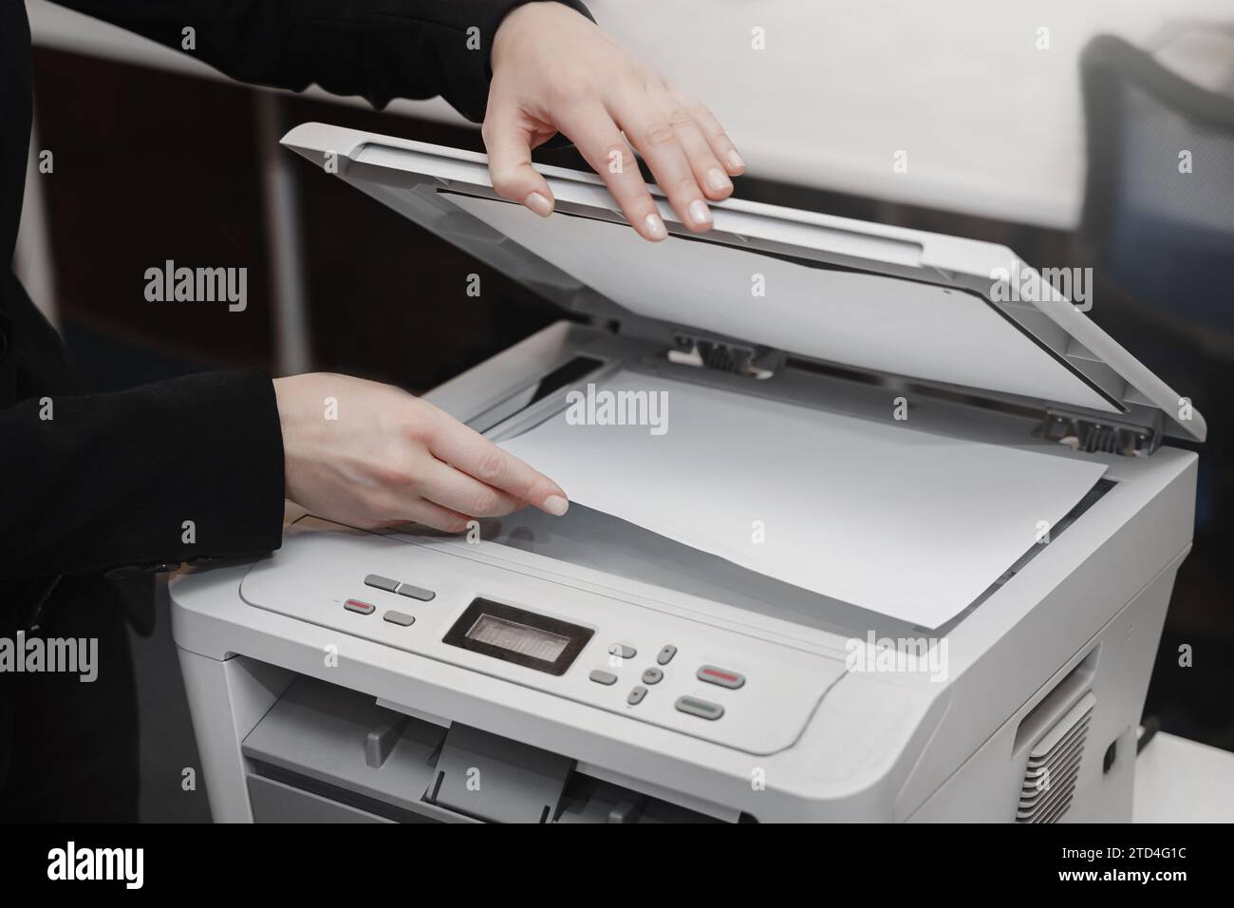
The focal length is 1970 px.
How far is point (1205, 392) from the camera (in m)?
1.102
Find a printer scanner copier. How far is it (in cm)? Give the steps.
Location: (711, 628)
Endpoints: (177, 635), (1192, 480)
Size in pixels = sqrt((1192 - 177)^2 + (635 - 480)^2) = 1027 px
Actual size ≈ 44.5 cm
Distance = focal length * actual size / size in pixels = 1970 * 44.5 / 1027 = 85.4 cm
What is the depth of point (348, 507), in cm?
87.4
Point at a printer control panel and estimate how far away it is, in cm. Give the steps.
Location: (551, 635)
Endpoints: (255, 566), (813, 705)
Size in pixels = sqrt((813 - 255)^2 + (705 - 566)^2) = 575 px
Actual size ≈ 24.0 cm
Distance = focal length * actual size / size in pixels = 1970 * 24.0 / 575 = 82.2 cm
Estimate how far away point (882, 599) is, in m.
0.821
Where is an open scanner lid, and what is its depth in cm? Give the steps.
Location: (776, 284)
Endpoints: (283, 142), (1202, 420)
Size in pixels = sqrt((1202 - 283)^2 + (420 - 142)^2) = 960 px
Actual size ≈ 43.2 cm
Distance = focal length * actual size / size in pixels = 1970 * 43.2 / 960 = 88.7 cm
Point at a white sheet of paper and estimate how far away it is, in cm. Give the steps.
Location: (817, 496)
Endpoints: (506, 441), (1064, 516)
Size in pixels = sqrt((1064 - 506)^2 + (516 - 441)^2) = 563 px
Actual size ≈ 25.8 cm
Distance = focal length * actual size / size in pixels = 1970 * 25.8 / 563 = 90.3 cm
